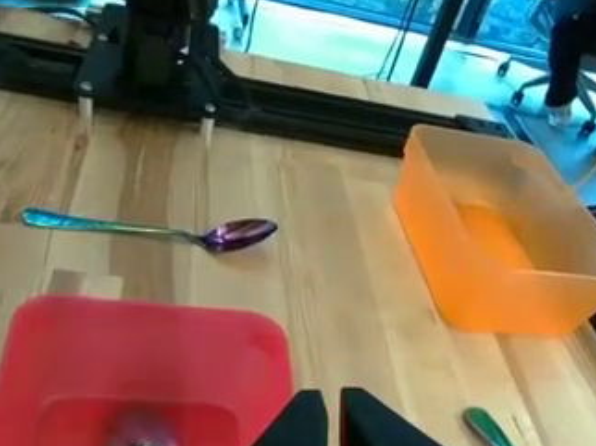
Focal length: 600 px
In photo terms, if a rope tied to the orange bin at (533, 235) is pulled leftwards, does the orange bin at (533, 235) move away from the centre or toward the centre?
Toward the centre.
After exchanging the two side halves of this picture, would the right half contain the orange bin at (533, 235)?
No.
